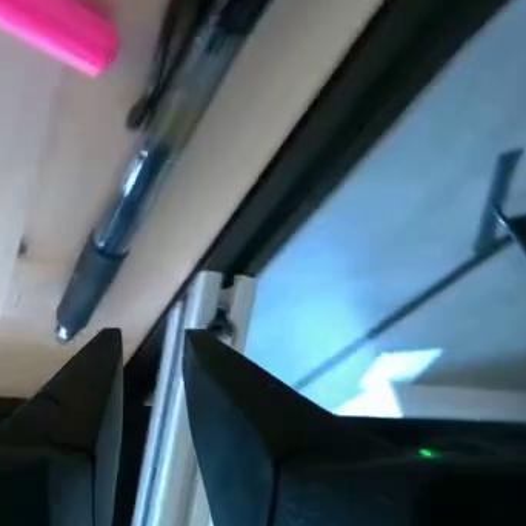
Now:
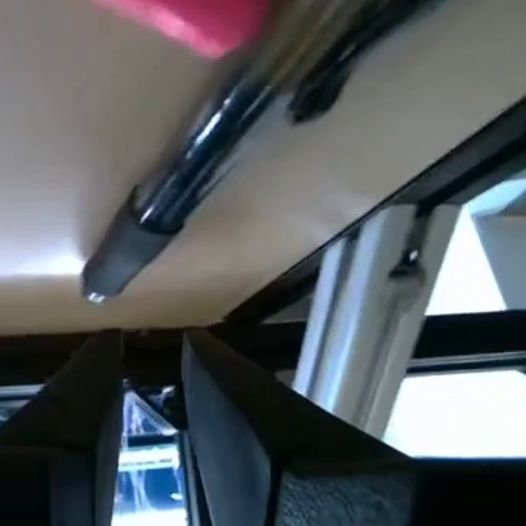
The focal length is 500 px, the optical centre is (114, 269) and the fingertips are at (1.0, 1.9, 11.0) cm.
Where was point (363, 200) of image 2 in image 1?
[186, 264]
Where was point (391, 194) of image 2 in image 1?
[201, 259]
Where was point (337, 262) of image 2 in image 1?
[175, 330]
